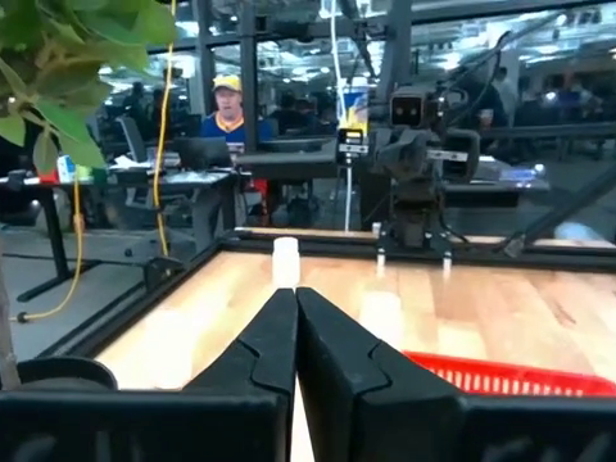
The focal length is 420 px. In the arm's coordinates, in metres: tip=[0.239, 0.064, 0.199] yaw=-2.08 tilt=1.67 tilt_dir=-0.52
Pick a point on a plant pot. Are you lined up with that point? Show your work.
Plant pot: at (48, 372)
Where the gripper would land if lowered straight down: below the picture
Offset right in the picture ≈ -0.157 m
Offset up in the picture ≈ 0.163 m
Picture right, in the arm's axes = (cos(yaw), sin(yaw)) = (cos(-2.08), sin(-2.08)) = (-0.487, -0.873)
Picture up, in the arm's axes = (-sin(yaw), cos(yaw)) = (0.873, -0.487)
Move = offset right × picture right + offset up × picture up = -0.157 × (-0.487, -0.873) + 0.163 × (0.873, -0.487) = (0.219, 0.058) m
New position = tip + move = (0.239, 0.064) + (0.219, 0.058) = (0.458, 0.122) m
Length of the move = √(0.219² + 0.058²) = 0.227 m
Lined up (within 0.02 m)? 0.227 ≥ 0.02, so no
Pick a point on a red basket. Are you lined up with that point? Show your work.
Red basket: at (484, 377)
Where the gripper would land if lowered straight down: below the picture
Offset right in the picture ≈ 0.179 m
Offset up in the picture ≈ 0.195 m
Picture right, in the arm's axes = (cos(yaw), sin(yaw)) = (cos(-2.08), sin(-2.08)) = (-0.487, -0.873)
Picture up, in the arm's axes = (-sin(yaw), cos(yaw)) = (0.873, -0.487)
Move = offset right × picture right + offset up × picture up = 0.179 × (-0.487, -0.873) + 0.195 × (0.873, -0.487) = (0.083, -0.251) m
New position = tip + move = (0.239, 0.064) + (0.083, -0.251) = (0.322, -0.187) m
Length of the move = √(0.083² + (-0.251)²) = 0.264 m
Lined up (within 0.02 m)? 0.264 ≥ 0.02, so no
